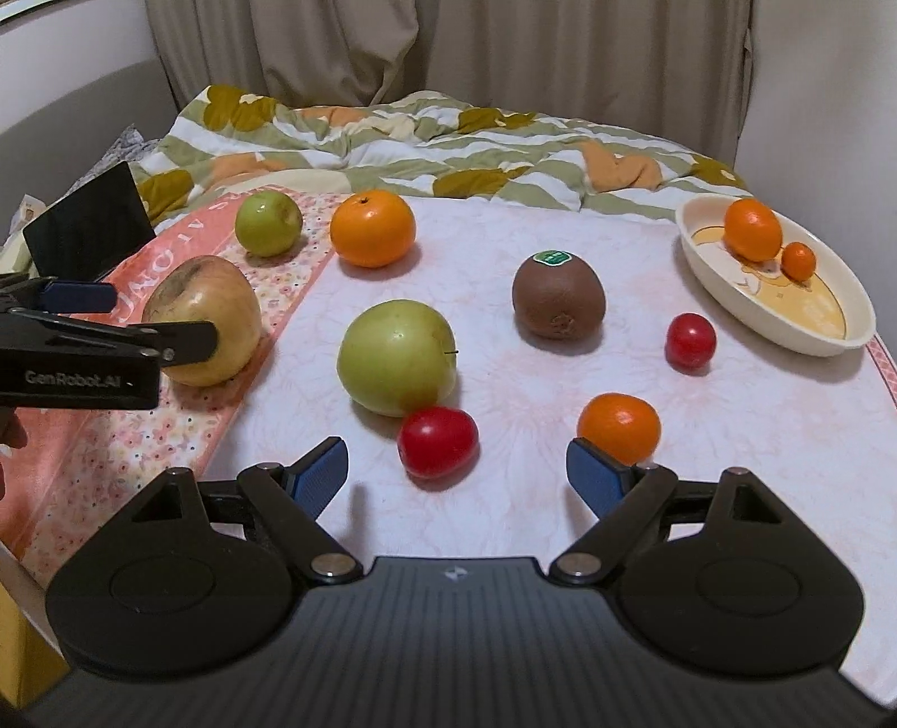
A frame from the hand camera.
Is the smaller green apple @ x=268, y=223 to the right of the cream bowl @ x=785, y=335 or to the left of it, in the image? Left.
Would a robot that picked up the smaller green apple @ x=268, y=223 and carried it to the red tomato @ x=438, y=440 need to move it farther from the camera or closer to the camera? Closer.
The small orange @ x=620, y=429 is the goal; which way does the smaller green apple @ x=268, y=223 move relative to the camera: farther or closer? Closer.
